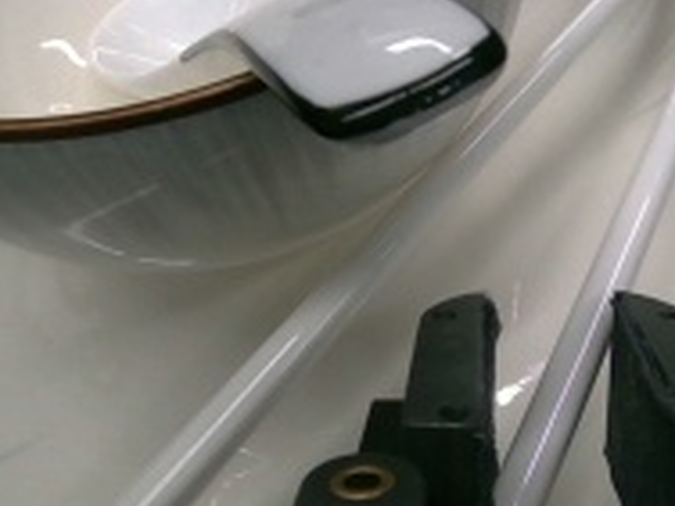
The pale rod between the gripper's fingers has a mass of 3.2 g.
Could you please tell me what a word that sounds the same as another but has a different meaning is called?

It is called a homophone.

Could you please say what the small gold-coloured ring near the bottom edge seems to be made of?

Metal, perhaps brass

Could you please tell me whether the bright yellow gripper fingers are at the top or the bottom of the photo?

At the bottom, but they're black.

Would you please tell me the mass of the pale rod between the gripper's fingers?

The rod has a mass of 3.2 g.

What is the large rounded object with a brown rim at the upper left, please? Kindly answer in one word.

Bowl

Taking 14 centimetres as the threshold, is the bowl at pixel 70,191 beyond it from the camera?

no

